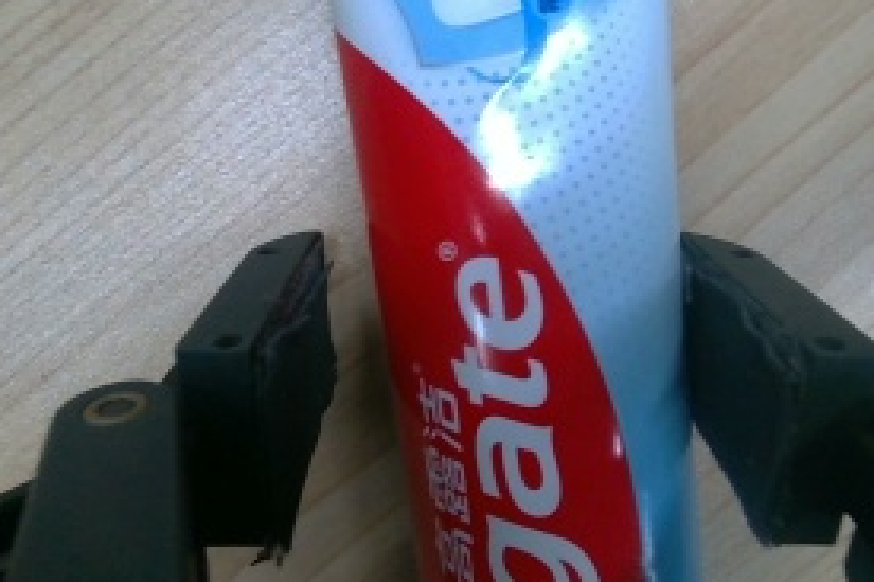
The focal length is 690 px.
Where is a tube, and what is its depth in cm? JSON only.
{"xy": [497, 7], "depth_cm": 7.0}
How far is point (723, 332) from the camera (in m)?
0.08
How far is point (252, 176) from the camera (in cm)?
10.4
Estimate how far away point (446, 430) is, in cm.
7.5
